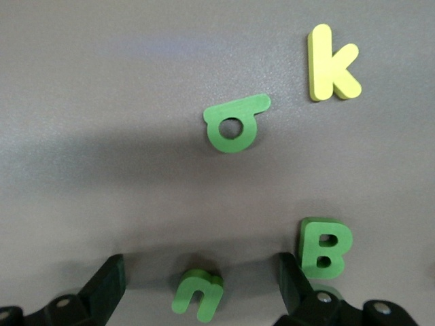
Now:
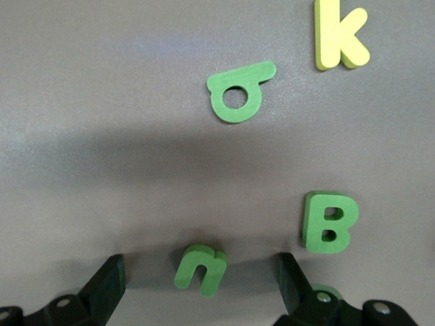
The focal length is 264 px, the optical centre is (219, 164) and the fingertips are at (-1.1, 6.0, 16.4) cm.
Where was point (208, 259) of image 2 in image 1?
[206, 285]
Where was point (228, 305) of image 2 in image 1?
out of view
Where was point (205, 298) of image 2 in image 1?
[203, 322]
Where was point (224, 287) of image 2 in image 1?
[222, 310]
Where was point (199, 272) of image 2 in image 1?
[196, 297]
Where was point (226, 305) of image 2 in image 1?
out of view
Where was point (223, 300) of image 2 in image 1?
[221, 319]
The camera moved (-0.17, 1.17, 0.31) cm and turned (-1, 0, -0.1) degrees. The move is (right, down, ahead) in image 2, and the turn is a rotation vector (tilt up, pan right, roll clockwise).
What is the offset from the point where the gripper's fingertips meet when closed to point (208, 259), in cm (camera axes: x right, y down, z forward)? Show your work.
Same point in image 1: (206, 285)
Lens distortion: small
Corrected for the turn = (206, 285) rotated by (1, 0, 0.1) degrees = (206, 279)
Parallax in y = 279 - 259 = 20 px
Pixels from centre = 279 - 164 = 115 px
Depth = (focal length * move down - pixels from centre * move ahead) / parallax = (264 * 1.17 - 115 * 0.31) / 20 = (308.88 - 35.65) / 20 = 273.23 / 20 = 13.7 cm
Right of the camera = (x - centre x) * depth / focal length = (208 - 219) * 13.7 / 264 = -0.6 cm
Down from the camera = (y - centre y) * depth / focal length = (259 - 164) * 13.7 / 264 = 4.9 cm
From the fingertips = (right, down, depth) - fingertips = (-0.6, 4.9, 13.7) - (-1.1, 6.0, 16.4) = (0.5, -1.1, -2.7) cm
Would the fingertips close on that exact spot? maybe
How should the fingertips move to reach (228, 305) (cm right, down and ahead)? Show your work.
Same point in image 1: out of view, so can't triangulate
Estimated depth: about 14.7 cm
Right of the camera = (x - centre x) * depth / focal length = (228 - 219) * 14.7 / 264 = 0.5 cm
Down from the camera = (y - centre y) * depth / focal length = (305 - 164) * 14.7 / 264 = 7.9 cm
From the fingertips = (right, down, depth) - fingertips = (0.5, 7.9, 14.7) - (-1.1, 6.0, 16.4) = (1.6, 1.9, -1.7) cm
Would the fingertips close on that exact spot? maybe
